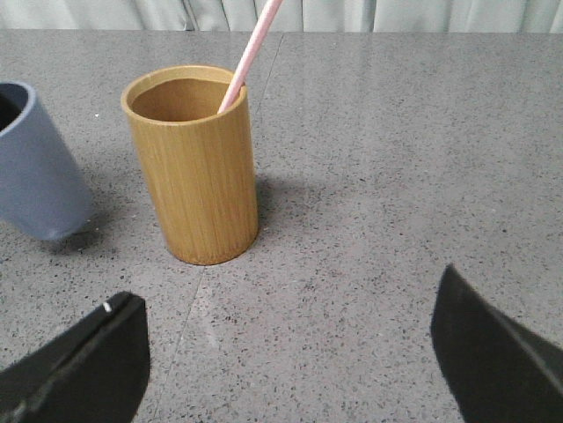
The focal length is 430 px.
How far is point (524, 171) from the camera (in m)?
0.412
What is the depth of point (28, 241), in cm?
37.3
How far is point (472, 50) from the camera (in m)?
0.611
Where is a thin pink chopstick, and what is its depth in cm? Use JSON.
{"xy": [243, 66], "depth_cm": 28.5}
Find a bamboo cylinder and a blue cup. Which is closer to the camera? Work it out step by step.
Bamboo cylinder: pixel (194, 150), depth ≈ 27.2 cm
Blue cup: pixel (46, 196), depth ≈ 32.1 cm
Comparison: 27.2 < 32.1
Closer to the camera: bamboo cylinder
